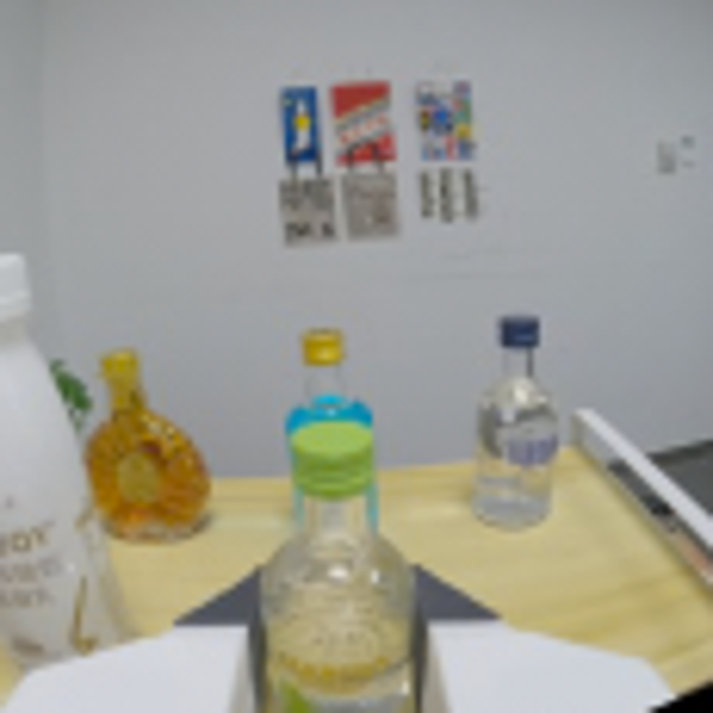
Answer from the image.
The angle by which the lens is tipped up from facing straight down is 74°.
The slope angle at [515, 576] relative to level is 0°.
